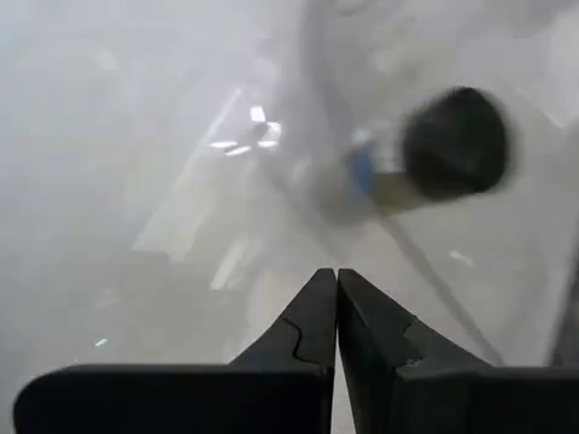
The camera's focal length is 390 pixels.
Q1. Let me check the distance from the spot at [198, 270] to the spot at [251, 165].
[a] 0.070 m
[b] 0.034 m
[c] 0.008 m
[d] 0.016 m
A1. [a]

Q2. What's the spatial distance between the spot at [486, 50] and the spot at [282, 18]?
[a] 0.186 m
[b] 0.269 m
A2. [a]

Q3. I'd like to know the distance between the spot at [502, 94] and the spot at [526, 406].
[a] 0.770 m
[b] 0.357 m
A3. [b]

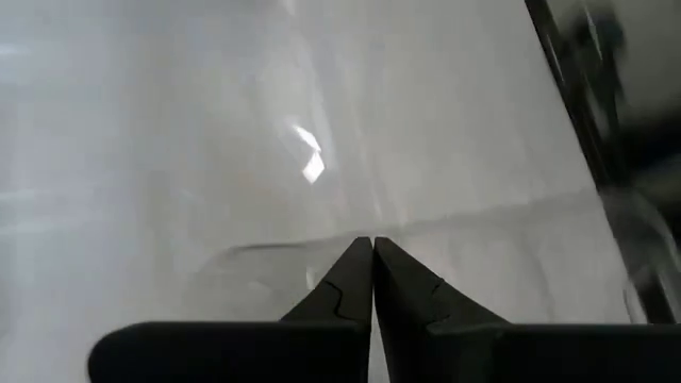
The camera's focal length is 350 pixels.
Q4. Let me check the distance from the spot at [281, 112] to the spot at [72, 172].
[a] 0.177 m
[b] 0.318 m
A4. [a]

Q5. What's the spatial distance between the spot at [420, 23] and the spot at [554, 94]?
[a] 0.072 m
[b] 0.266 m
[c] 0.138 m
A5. [c]

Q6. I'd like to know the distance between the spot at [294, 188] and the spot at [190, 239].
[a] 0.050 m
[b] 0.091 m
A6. [b]

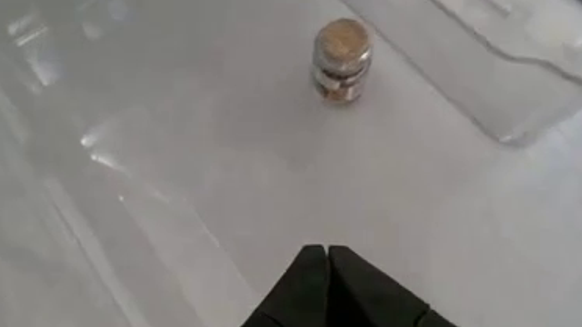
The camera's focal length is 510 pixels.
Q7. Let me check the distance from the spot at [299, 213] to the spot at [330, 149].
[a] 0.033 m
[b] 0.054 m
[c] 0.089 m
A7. [b]

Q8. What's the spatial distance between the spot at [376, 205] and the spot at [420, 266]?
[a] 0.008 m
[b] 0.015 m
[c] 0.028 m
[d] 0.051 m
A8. [d]

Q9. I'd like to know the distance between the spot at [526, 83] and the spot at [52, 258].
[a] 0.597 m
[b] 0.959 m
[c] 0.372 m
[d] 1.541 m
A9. [c]

